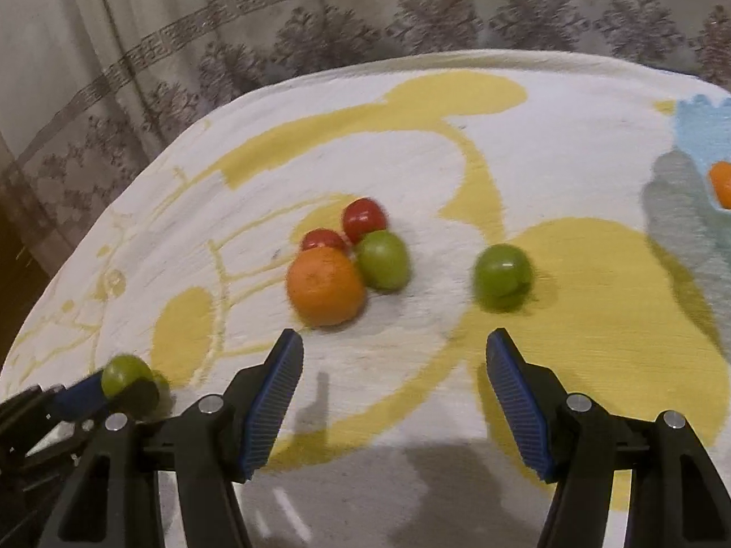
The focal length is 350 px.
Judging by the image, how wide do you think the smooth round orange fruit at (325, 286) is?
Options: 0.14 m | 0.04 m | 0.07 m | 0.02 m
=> 0.04 m
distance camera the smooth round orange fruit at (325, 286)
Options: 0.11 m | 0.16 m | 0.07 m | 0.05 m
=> 0.16 m
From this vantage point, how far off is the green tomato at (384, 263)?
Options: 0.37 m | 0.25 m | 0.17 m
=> 0.17 m
